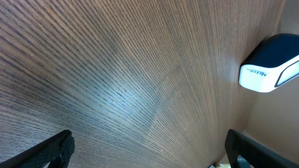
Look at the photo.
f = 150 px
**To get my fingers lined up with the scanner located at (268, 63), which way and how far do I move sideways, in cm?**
22 centimeters right.

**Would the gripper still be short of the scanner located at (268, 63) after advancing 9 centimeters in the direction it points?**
Yes.

